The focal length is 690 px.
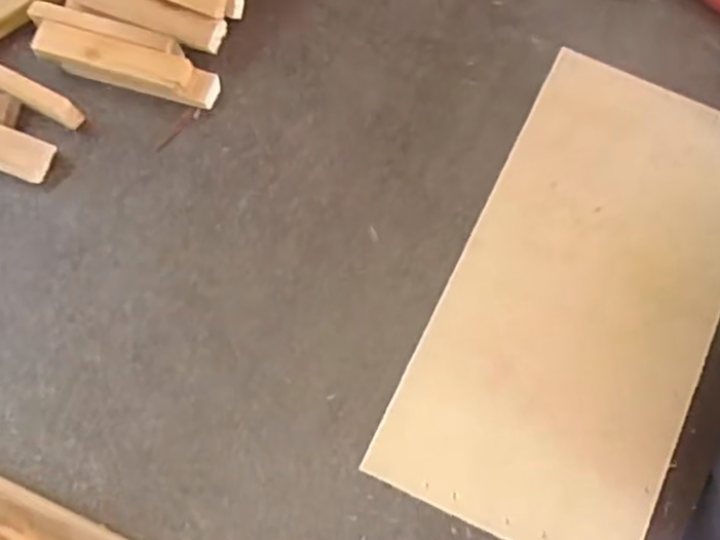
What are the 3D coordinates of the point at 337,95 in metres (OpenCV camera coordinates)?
(-0.019, -0.177, 0.706)

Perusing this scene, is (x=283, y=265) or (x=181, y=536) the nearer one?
(x=181, y=536)

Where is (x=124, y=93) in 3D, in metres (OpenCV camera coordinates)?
(-0.236, -0.182, 0.749)

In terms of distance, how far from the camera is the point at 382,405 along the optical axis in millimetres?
602

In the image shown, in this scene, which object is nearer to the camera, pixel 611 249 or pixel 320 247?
pixel 611 249

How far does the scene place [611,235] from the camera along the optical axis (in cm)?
60.1

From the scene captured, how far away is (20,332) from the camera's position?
659 mm

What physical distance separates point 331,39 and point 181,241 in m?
0.258

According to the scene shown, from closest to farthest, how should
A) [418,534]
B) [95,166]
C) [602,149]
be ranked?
1. [418,534]
2. [602,149]
3. [95,166]

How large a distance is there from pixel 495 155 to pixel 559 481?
31.2 cm

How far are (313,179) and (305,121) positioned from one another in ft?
0.217

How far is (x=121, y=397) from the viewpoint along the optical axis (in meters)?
0.636

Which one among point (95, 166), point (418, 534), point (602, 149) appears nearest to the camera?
point (418, 534)

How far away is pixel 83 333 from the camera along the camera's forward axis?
2.146 ft

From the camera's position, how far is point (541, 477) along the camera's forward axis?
54.2cm

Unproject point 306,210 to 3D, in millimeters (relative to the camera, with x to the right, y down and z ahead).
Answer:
(-47, -57, 672)

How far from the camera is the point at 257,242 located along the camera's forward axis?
676 mm

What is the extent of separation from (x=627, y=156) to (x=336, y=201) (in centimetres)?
28.0

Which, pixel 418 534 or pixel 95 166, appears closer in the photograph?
pixel 418 534

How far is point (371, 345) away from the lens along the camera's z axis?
0.624 metres

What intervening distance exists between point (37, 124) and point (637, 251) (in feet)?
1.968

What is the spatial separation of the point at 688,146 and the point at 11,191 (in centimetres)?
65.1

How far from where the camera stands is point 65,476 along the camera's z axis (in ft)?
2.028
